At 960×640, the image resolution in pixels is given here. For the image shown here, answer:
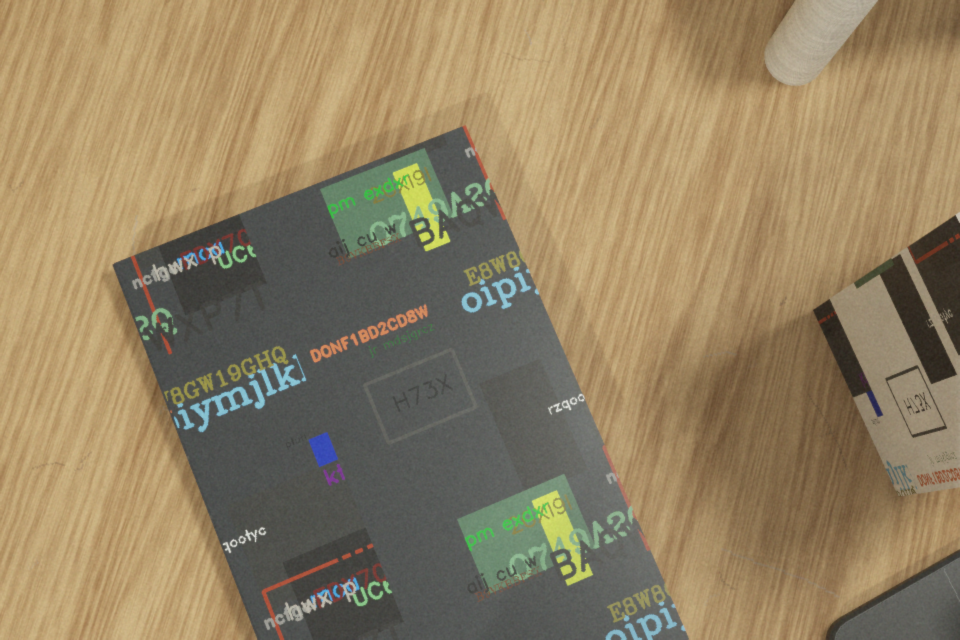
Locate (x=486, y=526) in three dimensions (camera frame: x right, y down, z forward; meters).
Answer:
(0.002, 0.076, 0.518)

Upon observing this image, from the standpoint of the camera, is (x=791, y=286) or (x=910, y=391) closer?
(x=910, y=391)

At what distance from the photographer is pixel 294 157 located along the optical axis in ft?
1.819

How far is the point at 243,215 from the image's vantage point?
0.535 m

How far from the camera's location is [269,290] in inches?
20.89

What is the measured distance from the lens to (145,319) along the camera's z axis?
1.728 ft

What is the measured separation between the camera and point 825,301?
0.534 metres

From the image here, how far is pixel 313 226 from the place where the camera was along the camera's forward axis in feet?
1.757

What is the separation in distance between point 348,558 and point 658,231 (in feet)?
0.576

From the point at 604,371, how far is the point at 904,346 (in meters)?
0.118

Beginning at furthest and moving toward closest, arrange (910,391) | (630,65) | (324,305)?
(630,65), (324,305), (910,391)

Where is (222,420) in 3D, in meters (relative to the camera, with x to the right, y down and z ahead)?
(-0.096, 0.037, 0.521)

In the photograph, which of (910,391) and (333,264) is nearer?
(910,391)

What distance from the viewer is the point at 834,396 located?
546mm

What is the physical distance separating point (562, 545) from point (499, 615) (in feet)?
0.113

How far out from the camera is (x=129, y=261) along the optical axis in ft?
1.740

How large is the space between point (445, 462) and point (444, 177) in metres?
0.110
